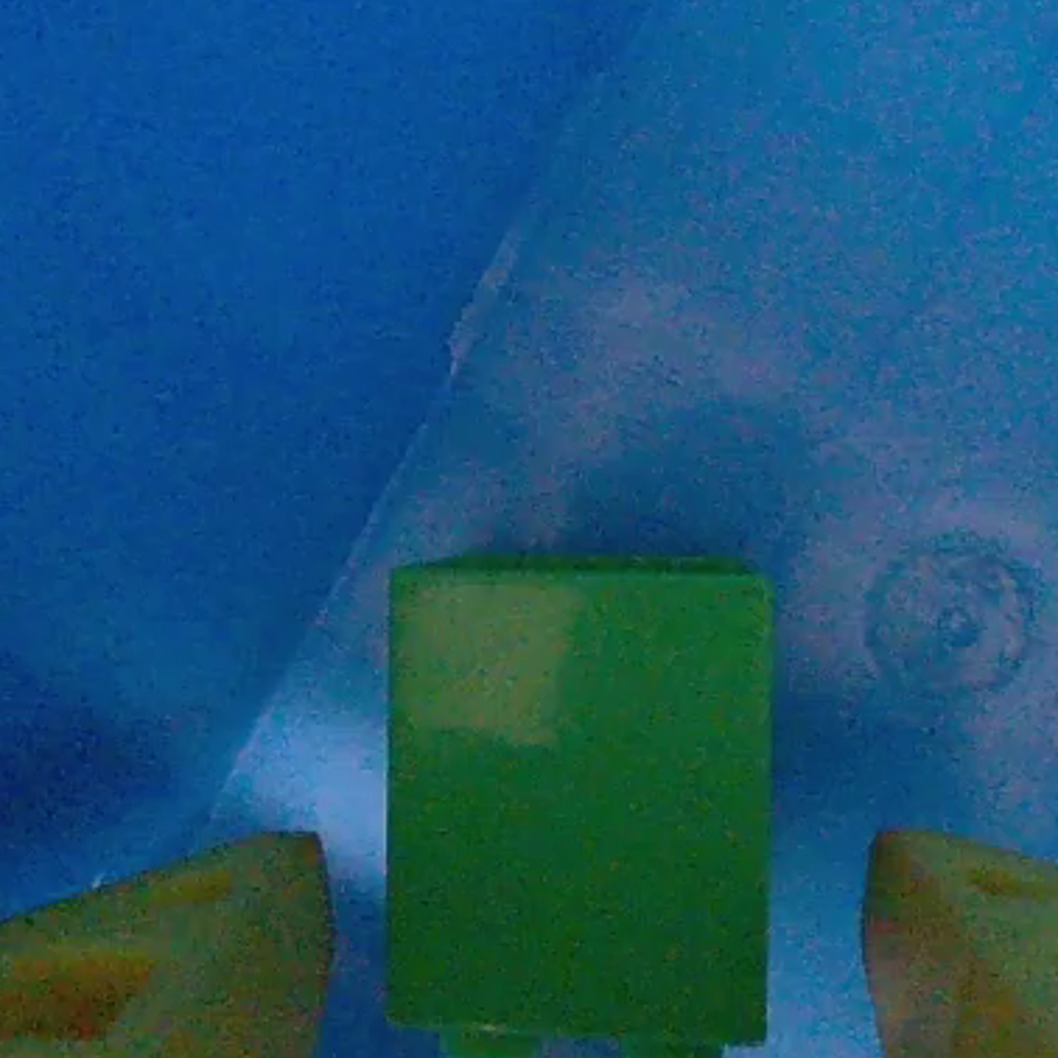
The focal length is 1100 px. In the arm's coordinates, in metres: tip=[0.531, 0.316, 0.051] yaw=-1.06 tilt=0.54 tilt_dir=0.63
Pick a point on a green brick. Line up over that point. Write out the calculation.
Green brick: at (575, 790)
Spot straight below the gripper: (594, 885)
Error right in the picture ≈ -0.001 m
Error up in the picture ≈ 0.010 m
Picture right, in the arm's axes = (cos(yaw), sin(yaw)) = (cos(-1.06), sin(-1.06)) = (0.489, -0.872)
Picture up, in the arm's axes = (-sin(yaw), cos(yaw)) = (0.872, 0.489)
Move = error right * picture right + error up * picture up = -0.001 * (0.489, -0.872) + 0.010 * (0.872, 0.489) = (0.008, 0.006) m
Target = tip + move = (0.531, 0.316) + (0.008, 0.006) = (0.539, 0.322) m
Distance to move = sqrt(0.008^2 + 0.006^2) = 0.010 m
Lined up before the move (within 0.02 m)? 0.010 < 0.02, so yes
